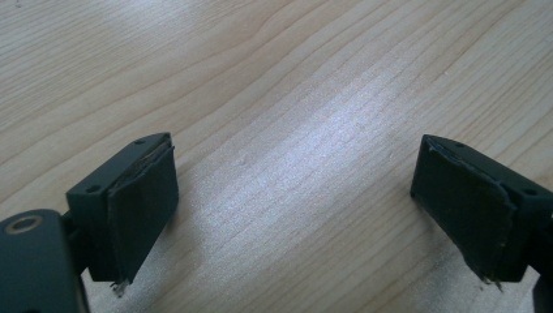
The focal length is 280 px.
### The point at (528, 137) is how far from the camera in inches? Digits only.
4.6

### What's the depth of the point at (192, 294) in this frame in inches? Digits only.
3.6

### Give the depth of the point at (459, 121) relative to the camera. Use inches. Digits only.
4.7

